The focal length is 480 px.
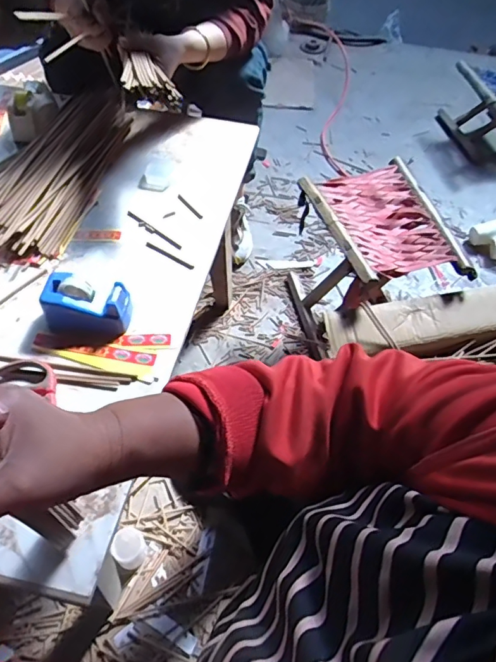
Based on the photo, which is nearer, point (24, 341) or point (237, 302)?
point (24, 341)

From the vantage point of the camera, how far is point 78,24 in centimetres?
71.0

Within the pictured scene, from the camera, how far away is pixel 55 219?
0.683 meters

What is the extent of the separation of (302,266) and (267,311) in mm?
181

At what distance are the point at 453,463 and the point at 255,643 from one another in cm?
14.3

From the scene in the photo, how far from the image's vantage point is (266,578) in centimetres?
31.2

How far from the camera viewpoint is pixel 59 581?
1.435ft

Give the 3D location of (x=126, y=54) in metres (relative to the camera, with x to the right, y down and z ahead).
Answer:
(-0.179, -0.407, 0.713)

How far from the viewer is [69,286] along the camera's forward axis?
0.566m

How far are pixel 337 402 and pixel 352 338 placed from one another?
53.7 centimetres

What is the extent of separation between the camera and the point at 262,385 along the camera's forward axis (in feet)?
1.118

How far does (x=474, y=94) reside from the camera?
1.574 m

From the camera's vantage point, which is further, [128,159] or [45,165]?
[128,159]

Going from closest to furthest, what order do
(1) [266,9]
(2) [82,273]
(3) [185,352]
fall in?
(2) [82,273] → (1) [266,9] → (3) [185,352]

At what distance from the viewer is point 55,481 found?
0.256 meters

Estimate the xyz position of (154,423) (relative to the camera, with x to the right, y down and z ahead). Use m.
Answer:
(-0.059, 0.058, 0.307)

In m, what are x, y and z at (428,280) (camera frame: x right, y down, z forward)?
(0.457, -0.127, 1.223)

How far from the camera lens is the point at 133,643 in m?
0.769

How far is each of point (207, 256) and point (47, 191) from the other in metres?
0.253

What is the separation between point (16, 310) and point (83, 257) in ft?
0.383

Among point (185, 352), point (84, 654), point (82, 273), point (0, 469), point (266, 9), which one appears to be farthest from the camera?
point (185, 352)

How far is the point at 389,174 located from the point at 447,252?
0.223m

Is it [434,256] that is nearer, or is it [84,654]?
[84,654]
